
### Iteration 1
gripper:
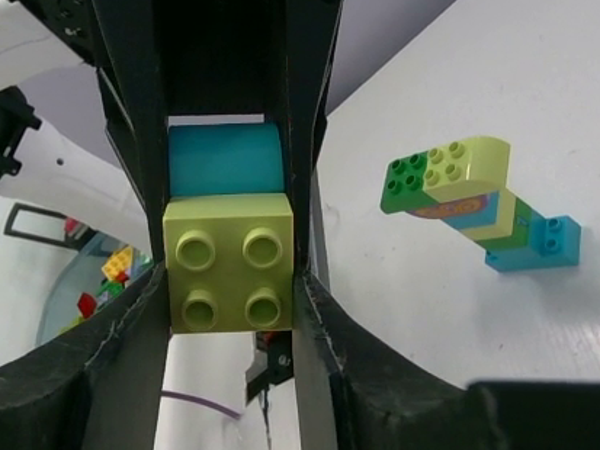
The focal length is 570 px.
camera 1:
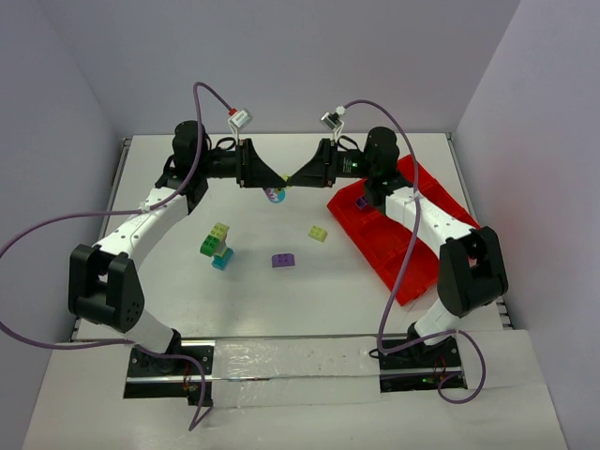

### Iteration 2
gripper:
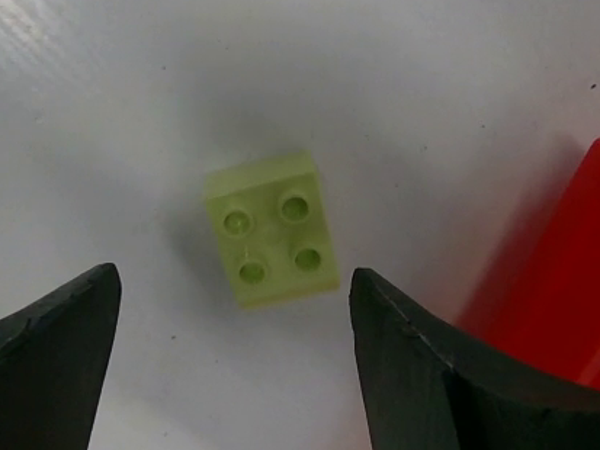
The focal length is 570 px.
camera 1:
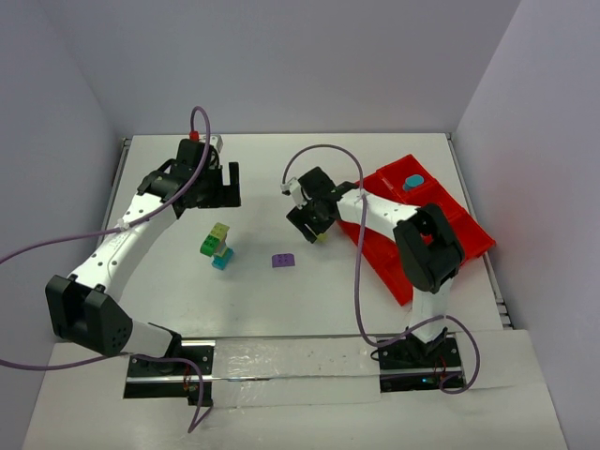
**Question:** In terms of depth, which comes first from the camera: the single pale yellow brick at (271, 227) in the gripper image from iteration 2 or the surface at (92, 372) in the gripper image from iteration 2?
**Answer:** The surface at (92, 372) in the gripper image from iteration 2.

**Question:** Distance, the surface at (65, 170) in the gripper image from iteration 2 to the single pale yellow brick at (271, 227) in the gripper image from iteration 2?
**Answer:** 6.0 centimeters.

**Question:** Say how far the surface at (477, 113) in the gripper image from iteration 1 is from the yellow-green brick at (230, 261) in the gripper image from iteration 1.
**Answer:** 46.9 centimeters.

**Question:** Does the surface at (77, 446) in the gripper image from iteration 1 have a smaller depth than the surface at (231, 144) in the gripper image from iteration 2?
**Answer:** Yes.

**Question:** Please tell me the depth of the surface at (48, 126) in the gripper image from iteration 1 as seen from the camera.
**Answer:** 47.5 centimeters.

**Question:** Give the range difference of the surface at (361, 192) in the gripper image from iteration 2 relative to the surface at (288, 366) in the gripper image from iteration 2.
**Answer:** -2.6 centimeters.

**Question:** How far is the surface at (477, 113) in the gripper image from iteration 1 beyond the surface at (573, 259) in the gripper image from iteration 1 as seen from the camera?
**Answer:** 14.5 centimeters.

